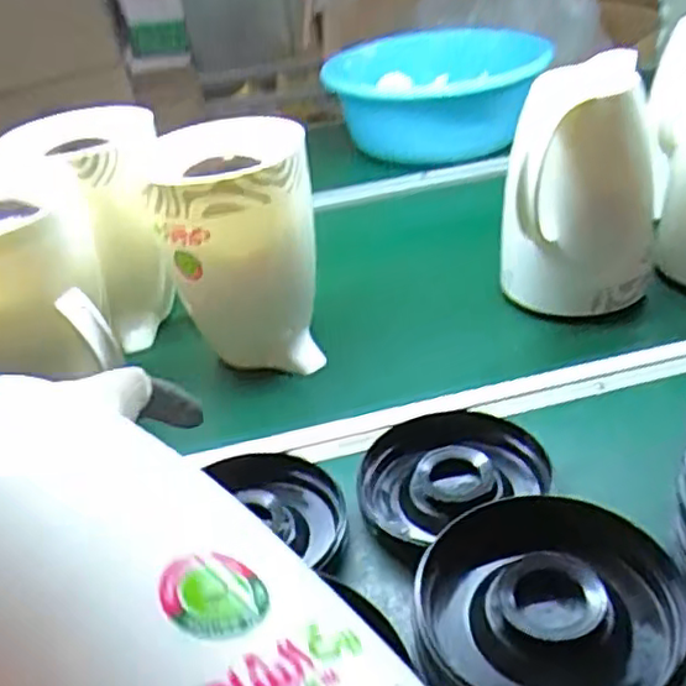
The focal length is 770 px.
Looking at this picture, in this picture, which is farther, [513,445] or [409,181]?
[409,181]

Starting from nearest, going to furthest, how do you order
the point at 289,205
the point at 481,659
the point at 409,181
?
the point at 481,659, the point at 289,205, the point at 409,181

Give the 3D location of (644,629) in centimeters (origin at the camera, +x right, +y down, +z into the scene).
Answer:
(17.9, 17.1, 45.1)

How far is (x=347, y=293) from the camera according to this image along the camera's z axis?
1119 mm

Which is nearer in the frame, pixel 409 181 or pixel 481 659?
pixel 481 659

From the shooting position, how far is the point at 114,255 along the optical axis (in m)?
0.834

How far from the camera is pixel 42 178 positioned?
775 millimetres

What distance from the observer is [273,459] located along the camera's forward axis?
0.663 meters

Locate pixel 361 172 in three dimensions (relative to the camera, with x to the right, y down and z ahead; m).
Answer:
(0.030, -0.275, 1.248)

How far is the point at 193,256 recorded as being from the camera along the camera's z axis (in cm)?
72.4

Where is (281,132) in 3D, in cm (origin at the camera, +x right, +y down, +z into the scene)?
(-6.1, -20.8, 77.1)

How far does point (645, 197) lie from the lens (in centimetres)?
79.4

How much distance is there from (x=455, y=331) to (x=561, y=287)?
31.2 cm

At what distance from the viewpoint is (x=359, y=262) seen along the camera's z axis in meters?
1.139

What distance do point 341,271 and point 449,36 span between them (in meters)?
0.544

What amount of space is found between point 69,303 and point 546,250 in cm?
47.0

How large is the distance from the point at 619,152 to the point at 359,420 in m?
0.368

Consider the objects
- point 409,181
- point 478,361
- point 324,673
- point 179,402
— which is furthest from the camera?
point 409,181

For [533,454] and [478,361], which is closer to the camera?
[533,454]

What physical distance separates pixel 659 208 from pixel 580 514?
56.8cm

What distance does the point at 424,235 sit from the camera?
3.837 feet

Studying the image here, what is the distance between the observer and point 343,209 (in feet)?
3.839

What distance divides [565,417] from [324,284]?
49.6cm
